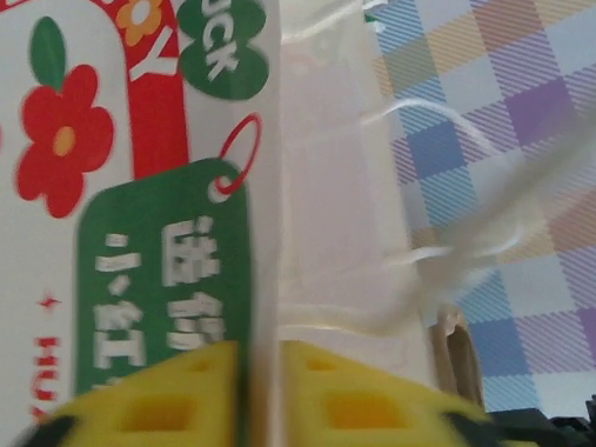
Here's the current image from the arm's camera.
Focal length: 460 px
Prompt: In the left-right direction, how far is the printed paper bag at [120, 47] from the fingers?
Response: Left 0.038 m

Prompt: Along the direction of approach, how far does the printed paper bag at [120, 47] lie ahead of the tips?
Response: 0.065 m

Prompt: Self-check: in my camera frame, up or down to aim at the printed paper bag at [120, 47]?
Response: Up

